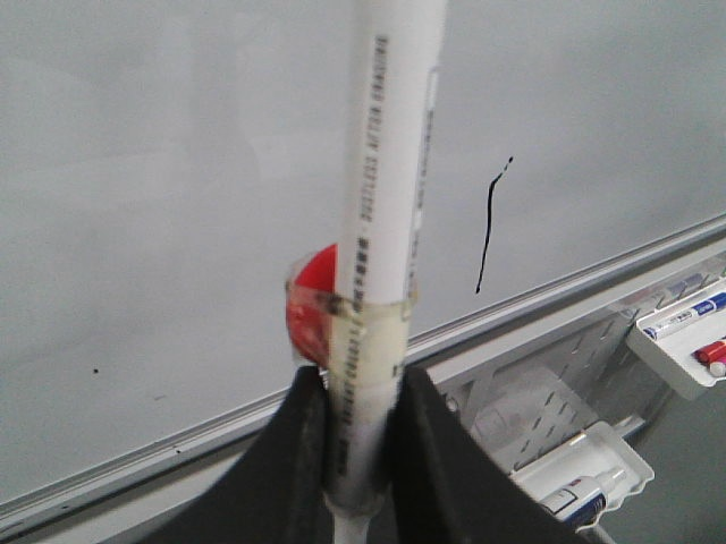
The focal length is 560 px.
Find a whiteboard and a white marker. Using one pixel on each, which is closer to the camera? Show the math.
Whiteboard: at (172, 133), depth ≈ 17.0 cm
White marker: at (397, 44), depth ≈ 7.2 cm
Depths: 7.2 < 17.0
Closer: white marker
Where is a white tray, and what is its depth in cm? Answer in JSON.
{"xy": [669, 356], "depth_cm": 53.3}
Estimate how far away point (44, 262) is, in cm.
17.5
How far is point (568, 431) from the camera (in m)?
0.68
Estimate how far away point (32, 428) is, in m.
0.21
